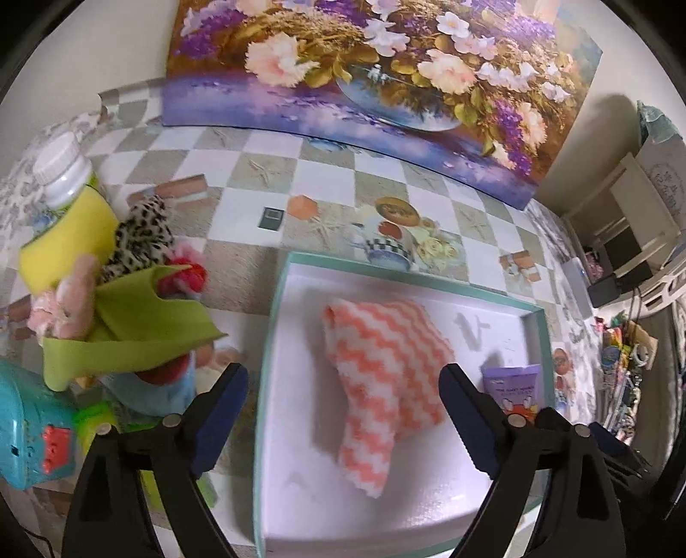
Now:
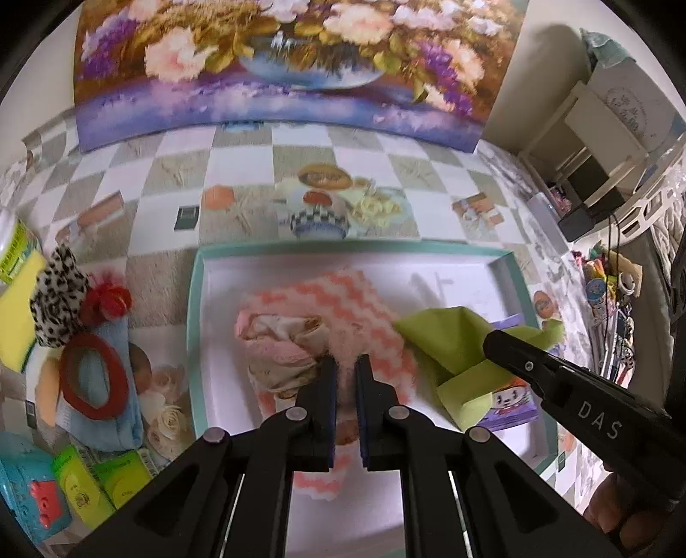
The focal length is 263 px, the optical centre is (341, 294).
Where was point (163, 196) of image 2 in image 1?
[248, 191]
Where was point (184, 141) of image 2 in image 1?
[271, 144]
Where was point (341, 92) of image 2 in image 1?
[421, 134]
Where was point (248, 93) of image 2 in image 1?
[338, 115]
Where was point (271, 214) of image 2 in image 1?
[349, 235]
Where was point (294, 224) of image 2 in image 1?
[368, 248]
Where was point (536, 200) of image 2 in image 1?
[571, 264]
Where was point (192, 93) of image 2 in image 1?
[286, 101]
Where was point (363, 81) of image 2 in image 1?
[442, 128]
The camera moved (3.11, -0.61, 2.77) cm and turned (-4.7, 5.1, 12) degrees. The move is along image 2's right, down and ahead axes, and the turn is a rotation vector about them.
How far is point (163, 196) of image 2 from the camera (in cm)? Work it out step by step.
Match in image 1: (248, 191)
Lens distortion: too large to triangulate
Depth by eye: about 18.7 cm
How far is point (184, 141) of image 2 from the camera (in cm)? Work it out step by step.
Match in image 1: (271, 144)
Lens distortion: too large to triangulate
Depth by eye: about 21.6 cm
